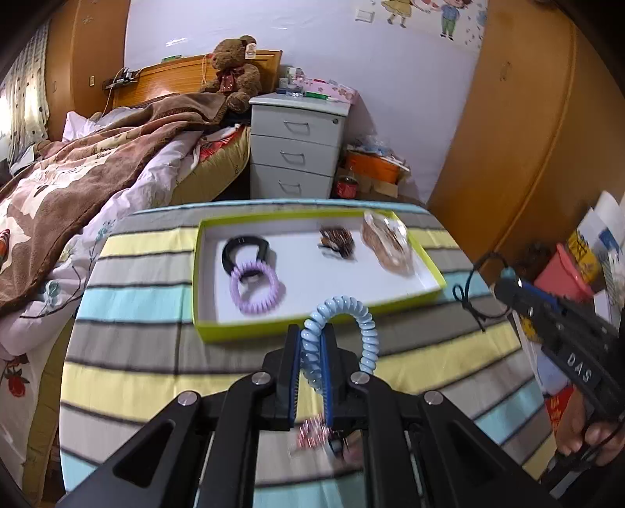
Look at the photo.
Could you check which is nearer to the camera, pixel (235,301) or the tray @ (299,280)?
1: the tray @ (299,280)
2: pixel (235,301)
2

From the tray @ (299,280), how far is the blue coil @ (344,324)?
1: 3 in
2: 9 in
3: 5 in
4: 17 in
1

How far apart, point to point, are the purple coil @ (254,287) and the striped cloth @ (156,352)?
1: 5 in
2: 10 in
1

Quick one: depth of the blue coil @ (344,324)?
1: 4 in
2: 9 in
2

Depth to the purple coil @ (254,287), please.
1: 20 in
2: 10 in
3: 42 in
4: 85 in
2

